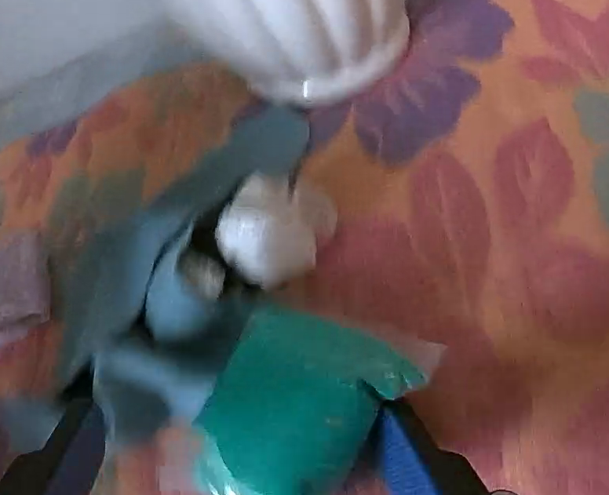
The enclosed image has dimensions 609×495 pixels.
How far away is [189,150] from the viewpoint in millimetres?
194

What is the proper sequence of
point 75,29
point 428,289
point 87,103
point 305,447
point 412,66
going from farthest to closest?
point 75,29 > point 87,103 > point 412,66 > point 428,289 > point 305,447

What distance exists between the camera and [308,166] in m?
0.167

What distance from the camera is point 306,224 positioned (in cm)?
14.3

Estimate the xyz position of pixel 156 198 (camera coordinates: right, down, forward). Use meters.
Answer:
(-0.059, -0.020, 0.188)

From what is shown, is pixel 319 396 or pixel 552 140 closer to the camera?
pixel 319 396

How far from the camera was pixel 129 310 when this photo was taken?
0.136m

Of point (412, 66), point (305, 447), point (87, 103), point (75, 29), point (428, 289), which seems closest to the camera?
point (305, 447)

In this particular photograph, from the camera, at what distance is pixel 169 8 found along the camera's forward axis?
5.63 inches

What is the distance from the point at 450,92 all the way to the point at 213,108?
0.099 meters

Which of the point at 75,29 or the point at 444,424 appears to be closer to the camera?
the point at 444,424

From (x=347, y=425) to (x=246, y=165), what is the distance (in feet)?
0.338

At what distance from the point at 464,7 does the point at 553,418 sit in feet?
0.508

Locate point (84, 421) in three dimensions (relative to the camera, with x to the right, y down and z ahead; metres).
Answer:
(-0.046, 0.037, 0.091)

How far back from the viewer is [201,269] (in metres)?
0.131

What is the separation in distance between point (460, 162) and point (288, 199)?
0.056 m

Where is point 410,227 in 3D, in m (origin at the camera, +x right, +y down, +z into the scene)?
(0.032, -0.006, 0.143)

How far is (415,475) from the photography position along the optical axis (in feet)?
0.284

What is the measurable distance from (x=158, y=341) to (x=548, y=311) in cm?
11.0

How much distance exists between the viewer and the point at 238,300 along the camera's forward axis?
0.451 feet

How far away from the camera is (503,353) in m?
0.118

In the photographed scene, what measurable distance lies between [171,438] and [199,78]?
0.157 m
